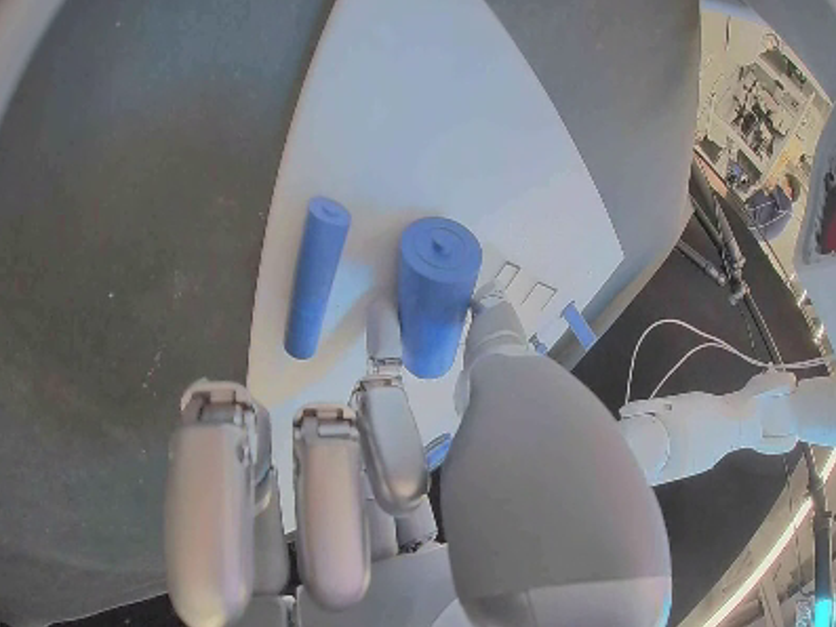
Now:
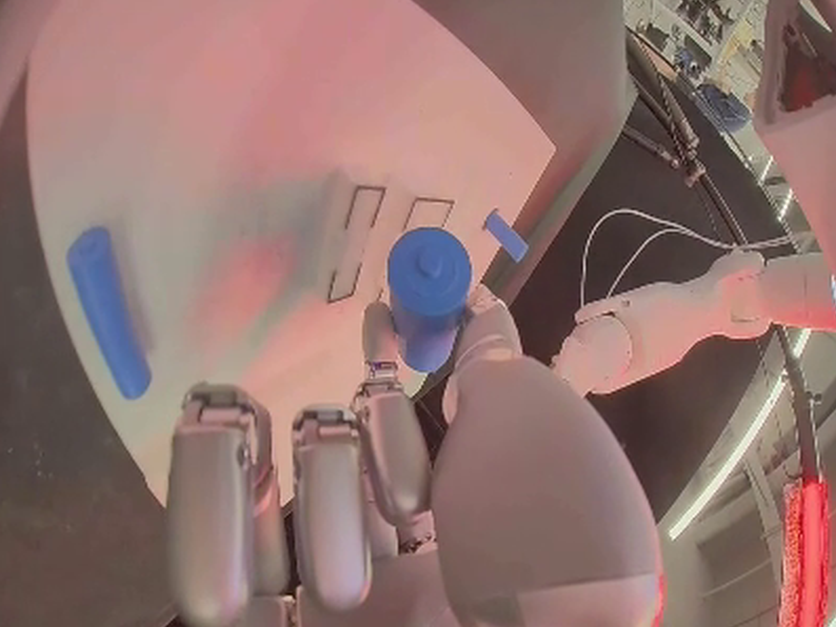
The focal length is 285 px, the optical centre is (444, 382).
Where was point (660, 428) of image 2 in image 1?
[681, 538]
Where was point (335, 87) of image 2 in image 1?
[511, 178]
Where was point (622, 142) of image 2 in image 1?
[675, 255]
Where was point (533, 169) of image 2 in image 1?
[605, 271]
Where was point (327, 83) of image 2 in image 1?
[507, 173]
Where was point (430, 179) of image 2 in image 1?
[540, 265]
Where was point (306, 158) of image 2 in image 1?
[477, 222]
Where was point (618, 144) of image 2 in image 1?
[671, 256]
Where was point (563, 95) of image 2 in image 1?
[639, 213]
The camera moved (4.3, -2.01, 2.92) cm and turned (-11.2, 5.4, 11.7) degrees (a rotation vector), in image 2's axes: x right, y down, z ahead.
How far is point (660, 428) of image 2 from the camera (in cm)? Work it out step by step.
Match in image 1: (681, 538)
Lens distortion: too large to triangulate
Estimated depth: about 87.9 cm
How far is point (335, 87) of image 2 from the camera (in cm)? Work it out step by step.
Match in image 1: (511, 178)
Lens distortion: too large to triangulate
Estimated depth: about 7.9 cm
